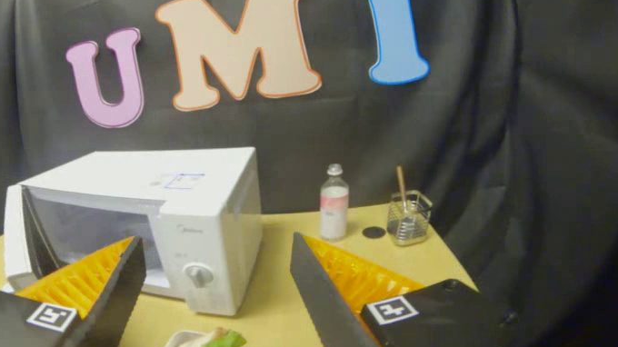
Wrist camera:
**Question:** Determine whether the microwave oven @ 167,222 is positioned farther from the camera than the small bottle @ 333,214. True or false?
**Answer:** False

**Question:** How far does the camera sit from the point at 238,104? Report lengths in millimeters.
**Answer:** The point at 238,104 sits about 629 mm away.

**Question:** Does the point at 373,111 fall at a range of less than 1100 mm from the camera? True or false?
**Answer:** True

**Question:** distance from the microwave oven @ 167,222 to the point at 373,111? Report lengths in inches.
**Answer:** The distance is about 20.2 in.

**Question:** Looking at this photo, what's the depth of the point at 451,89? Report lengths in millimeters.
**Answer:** 641 mm or so.

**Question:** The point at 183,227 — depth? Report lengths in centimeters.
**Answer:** It's about 31.8 cm away.

